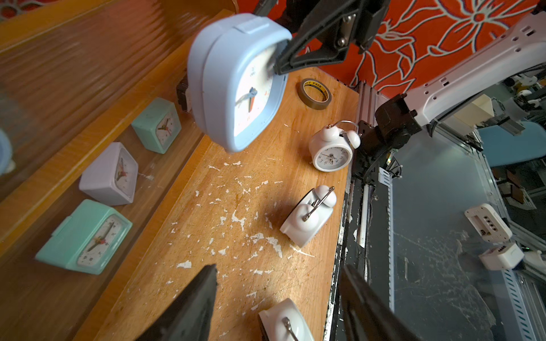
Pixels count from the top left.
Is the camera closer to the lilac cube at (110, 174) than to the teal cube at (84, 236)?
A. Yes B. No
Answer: B.
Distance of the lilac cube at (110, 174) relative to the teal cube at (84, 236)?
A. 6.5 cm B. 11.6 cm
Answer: A.
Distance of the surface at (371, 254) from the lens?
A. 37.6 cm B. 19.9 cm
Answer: A.
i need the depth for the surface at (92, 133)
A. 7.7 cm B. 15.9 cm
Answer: B.
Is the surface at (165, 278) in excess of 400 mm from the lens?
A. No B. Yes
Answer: A.
